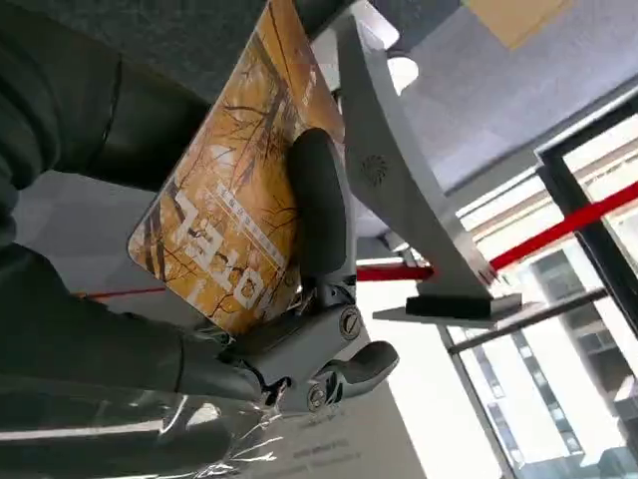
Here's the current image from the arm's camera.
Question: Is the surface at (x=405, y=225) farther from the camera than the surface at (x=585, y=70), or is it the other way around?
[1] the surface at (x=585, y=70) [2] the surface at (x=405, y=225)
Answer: 1

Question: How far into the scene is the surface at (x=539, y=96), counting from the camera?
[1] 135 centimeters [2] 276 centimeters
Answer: 2

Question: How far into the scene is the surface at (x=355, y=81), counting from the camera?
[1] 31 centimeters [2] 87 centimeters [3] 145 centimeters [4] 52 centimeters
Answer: 3

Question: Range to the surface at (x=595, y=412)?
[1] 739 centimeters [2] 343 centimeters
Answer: 2

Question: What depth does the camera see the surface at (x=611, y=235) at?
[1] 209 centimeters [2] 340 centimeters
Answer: 2

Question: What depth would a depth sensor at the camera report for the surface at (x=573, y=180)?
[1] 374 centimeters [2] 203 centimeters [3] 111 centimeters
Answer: 1

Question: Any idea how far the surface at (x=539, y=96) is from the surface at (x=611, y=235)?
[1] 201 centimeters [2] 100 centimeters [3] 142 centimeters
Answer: 3

